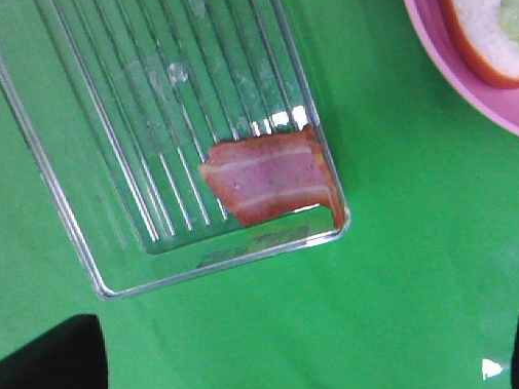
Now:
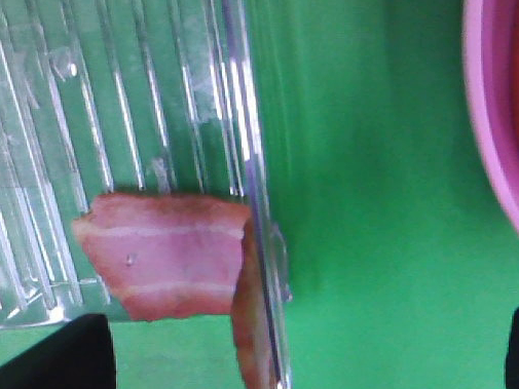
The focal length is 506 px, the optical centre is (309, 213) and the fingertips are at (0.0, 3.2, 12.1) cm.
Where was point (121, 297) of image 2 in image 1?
[234, 211]
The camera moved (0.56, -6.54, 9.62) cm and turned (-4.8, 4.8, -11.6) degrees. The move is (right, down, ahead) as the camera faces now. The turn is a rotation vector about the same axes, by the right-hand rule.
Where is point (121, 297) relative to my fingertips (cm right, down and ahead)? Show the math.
In image 1: (234, 211)
Lens distortion: small
Without the rotation = (234, 211) rotated by (4.8, -4.8, 11.6) degrees = (196, 149)
Shift in y = 149 - 297 = -148 px
Pixels from centre = 149 - 213 = -64 px
Depth = (focal length × move down - pixels from centre × move ahead) / shift = (506 × (-6.54) - (-64) × 9.62) / (-148) = (-3309.24 - (-615.68)) / (-148) = -2693.56 / (-148) = 18.2 cm
Right of the camera = (x - centre x) × depth / focal length = (121 - 309) × 18.2 / 506 = -6.8 cm
Down from the camera = (y - centre y) × depth / focal length = (297 - 213) × 18.2 / 506 = 3.0 cm
Offset = (right, down, depth) - fingertips = (-6.8, 3.0, 18.2) - (0.0, 3.2, 12.1) = (-6.8, -0.2, 6.1) cm
Would closing now pinch that exact spot? no
